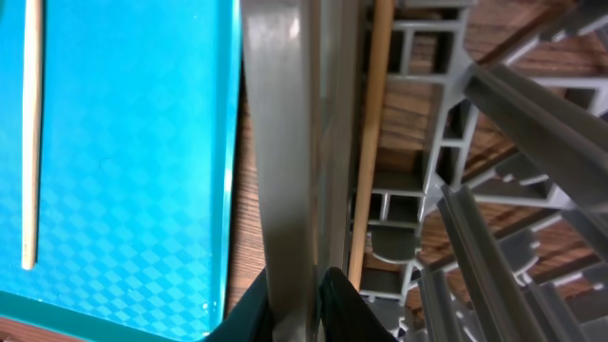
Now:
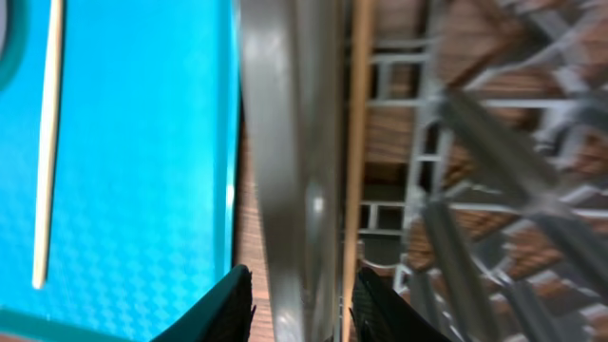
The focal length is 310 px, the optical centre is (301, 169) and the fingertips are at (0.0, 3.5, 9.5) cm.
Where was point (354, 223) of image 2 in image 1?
[365, 214]
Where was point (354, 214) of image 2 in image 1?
[365, 203]
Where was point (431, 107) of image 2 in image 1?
[458, 86]
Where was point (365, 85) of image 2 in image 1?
[386, 57]
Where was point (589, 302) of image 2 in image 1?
out of view
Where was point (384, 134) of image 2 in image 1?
[401, 115]
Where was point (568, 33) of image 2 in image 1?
out of view
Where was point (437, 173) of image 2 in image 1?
[461, 161]
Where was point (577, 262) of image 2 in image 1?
out of view
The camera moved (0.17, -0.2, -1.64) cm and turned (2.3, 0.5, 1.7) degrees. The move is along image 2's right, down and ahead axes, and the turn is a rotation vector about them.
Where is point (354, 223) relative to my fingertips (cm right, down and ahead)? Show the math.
In image 1: (365, 214)
Lens distortion: small
Corrected for the turn = (365, 214) rotated by (-2.3, -0.5, -1.7) degrees = (364, 225)
Disparity in x = 364 - 354 = 10 px
Pixels from centre = 364 - 301 = 63 px
Depth = (focal length * move right - pixels from centre * move ahead) / disparity = (310 * 0.17 - 63 * (-1.64)) / 10 = (52.7 - (-103.32)) / 10 = 156.02 / 10 = 15.6 cm
Right of the camera = (x - centre x) * depth / focal length = (354 - 301) * 15.6 / 310 = 2.7 cm
Down from the camera = (y - centre y) * depth / focal length = (223 - 169) * 15.6 / 310 = 2.7 cm
Offset = (right, down, depth) - fingertips = (2.7, 2.7, 15.6) - (0.0, 3.5, 9.5) = (2.7, -0.8, 6.1) cm
Between the fingers? no
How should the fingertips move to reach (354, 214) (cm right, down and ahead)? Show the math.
In image 1: (365, 203)
Lens distortion: small
Corrected for the turn = (365, 203) rotated by (-2.3, -0.5, -1.7) degrees = (364, 214)
Disparity in x = 364 - 354 = 10 px
Pixels from centre = 364 - 301 = 63 px
Depth = (focal length * move right - pixels from centre * move ahead) / disparity = (310 * 0.17 - 63 * (-1.64)) / 10 = (52.7 - (-103.32)) / 10 = 156.02 / 10 = 15.6 cm
Right of the camera = (x - centre x) * depth / focal length = (354 - 301) * 15.6 / 310 = 2.7 cm
Down from the camera = (y - centre y) * depth / focal length = (214 - 169) * 15.6 / 310 = 2.3 cm
Offset = (right, down, depth) - fingertips = (2.7, 2.3, 15.6) - (0.0, 3.5, 9.5) = (2.7, -1.2, 6.1) cm
Between the fingers? no
